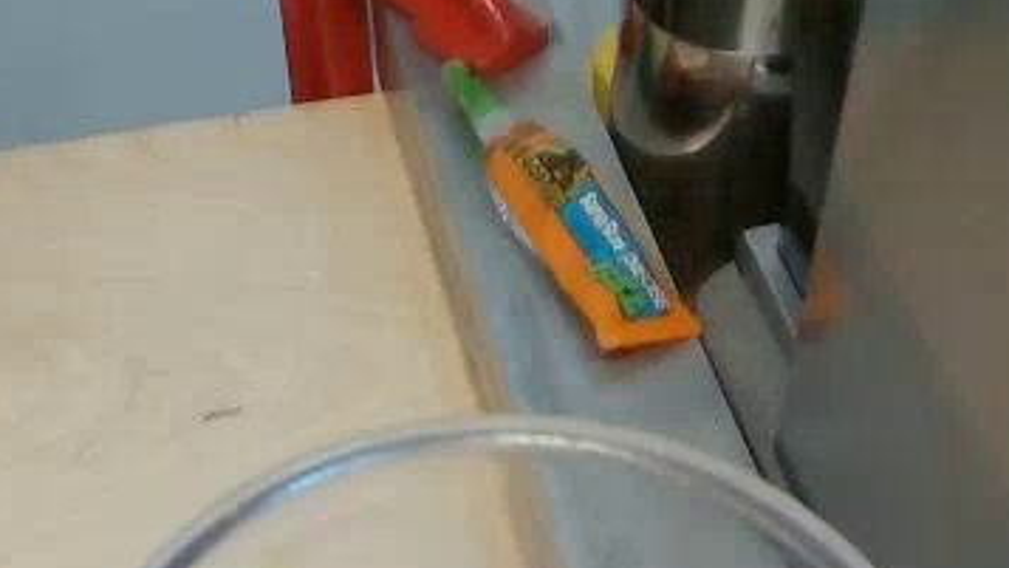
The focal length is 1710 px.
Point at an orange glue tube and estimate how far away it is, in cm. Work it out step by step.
Pixel: (552, 204)
Edges: (517, 239), (598, 181)
Span in the image = sqrt((598 - 517)**2 + (239 - 181)**2) = 100 px
Physical span ~ 2.6 cm
Depth = focal length * physical span / span in the image = 1710 * 2.6 / 100 = 44.5 cm
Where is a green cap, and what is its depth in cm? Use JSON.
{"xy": [490, 120], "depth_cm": 47.4}
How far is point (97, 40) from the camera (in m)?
1.117
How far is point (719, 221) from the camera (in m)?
0.459
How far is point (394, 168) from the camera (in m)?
0.558
